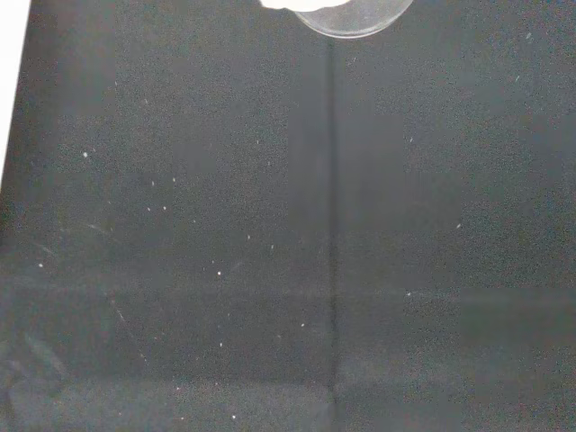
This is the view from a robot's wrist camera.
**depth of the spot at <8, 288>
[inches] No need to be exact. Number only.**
15

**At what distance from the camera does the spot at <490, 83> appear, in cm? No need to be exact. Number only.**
46

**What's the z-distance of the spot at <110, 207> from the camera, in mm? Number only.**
403

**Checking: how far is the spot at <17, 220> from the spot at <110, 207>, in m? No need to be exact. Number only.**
0.06

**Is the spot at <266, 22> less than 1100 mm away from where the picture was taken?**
Yes.

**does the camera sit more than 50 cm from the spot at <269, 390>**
No.

